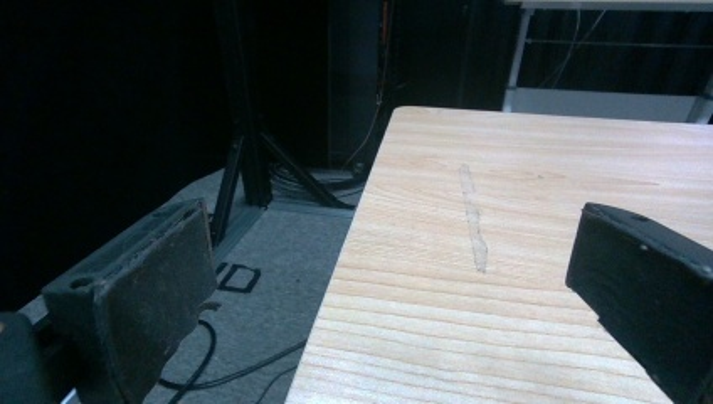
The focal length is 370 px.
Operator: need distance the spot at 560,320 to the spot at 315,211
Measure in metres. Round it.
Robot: ~1.29 meters
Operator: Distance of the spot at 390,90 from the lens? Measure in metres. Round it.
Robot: ~1.56 meters
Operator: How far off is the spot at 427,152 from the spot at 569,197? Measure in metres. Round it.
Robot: ~0.13 meters
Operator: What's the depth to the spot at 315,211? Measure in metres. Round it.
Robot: ~1.44 meters
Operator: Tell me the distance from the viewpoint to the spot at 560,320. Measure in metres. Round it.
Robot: ~0.18 meters
